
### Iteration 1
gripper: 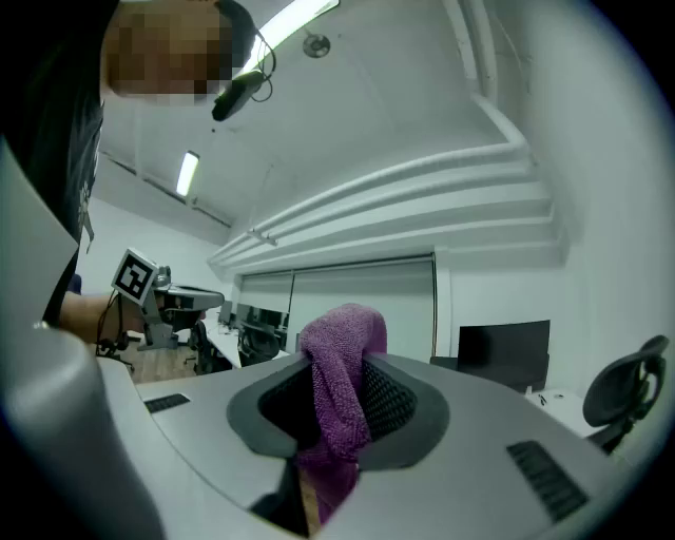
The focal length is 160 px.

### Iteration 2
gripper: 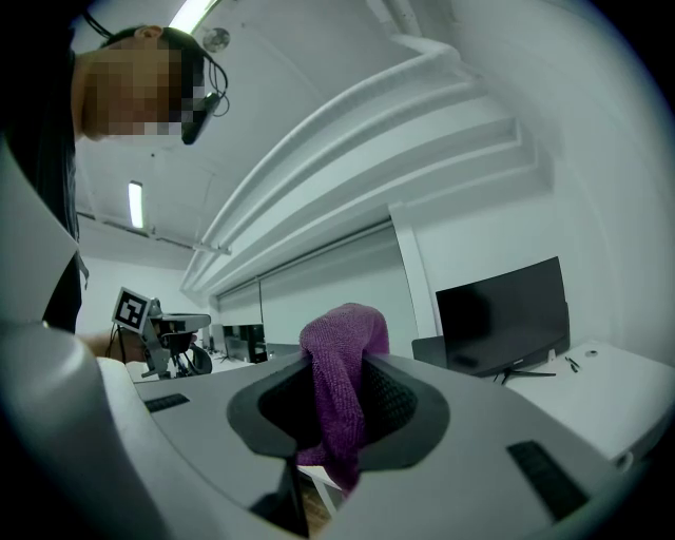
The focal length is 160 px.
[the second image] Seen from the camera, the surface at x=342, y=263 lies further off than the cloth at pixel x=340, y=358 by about 1.21 m.
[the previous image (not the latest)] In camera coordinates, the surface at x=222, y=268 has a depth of 3.26 m.
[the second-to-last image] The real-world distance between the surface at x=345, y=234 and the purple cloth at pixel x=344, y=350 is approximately 1.49 m.
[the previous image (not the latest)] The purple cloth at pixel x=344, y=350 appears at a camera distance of 0.09 m.
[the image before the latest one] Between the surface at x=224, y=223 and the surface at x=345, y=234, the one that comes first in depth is the surface at x=345, y=234.
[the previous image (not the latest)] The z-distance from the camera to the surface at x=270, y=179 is 2.36 m.
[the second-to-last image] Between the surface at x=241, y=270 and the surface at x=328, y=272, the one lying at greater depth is the surface at x=241, y=270.
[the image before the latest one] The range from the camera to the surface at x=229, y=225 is 3.53 m.
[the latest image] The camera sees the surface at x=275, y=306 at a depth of 1.69 m.
